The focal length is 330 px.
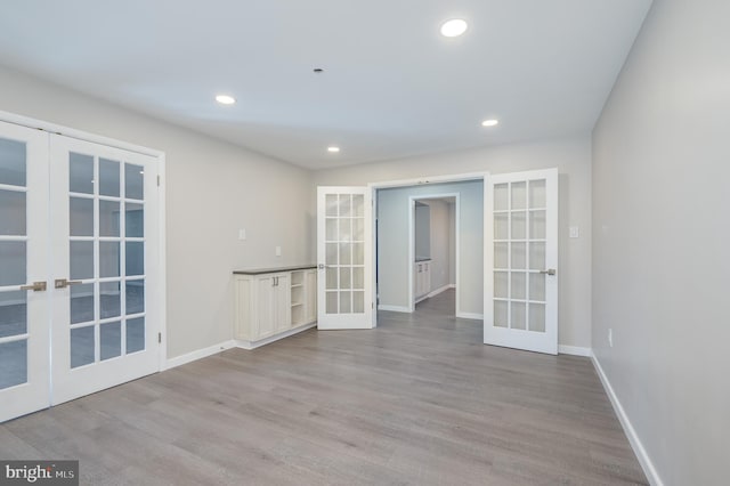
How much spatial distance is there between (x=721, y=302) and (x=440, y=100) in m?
2.35

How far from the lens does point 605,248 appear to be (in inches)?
114

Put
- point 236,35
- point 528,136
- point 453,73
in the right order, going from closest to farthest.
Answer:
point 236,35
point 453,73
point 528,136

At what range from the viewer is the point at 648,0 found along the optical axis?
169 centimetres

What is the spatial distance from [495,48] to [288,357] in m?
3.36

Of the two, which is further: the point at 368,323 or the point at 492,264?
the point at 368,323

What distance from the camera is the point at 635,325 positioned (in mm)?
1995

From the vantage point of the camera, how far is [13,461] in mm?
1887

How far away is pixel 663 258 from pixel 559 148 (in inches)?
104

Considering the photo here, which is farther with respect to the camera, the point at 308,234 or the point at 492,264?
the point at 308,234

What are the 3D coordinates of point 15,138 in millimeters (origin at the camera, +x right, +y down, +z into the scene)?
(-2489, -743, 2359)

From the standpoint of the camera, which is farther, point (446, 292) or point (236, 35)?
point (446, 292)

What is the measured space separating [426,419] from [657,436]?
127 cm

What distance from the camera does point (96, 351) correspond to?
2.79 meters

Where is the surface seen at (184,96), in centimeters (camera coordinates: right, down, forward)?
(-152, -123, 278)

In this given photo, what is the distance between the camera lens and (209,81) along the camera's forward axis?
254 cm

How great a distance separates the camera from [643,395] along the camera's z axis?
1842 millimetres

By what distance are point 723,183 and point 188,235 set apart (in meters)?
3.89

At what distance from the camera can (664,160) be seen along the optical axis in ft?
5.13

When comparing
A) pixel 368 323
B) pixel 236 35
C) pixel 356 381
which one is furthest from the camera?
pixel 368 323

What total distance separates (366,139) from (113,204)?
262cm

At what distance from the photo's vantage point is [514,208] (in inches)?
156

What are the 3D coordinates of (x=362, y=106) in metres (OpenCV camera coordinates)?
(-0.03, -1.24, 3.02)
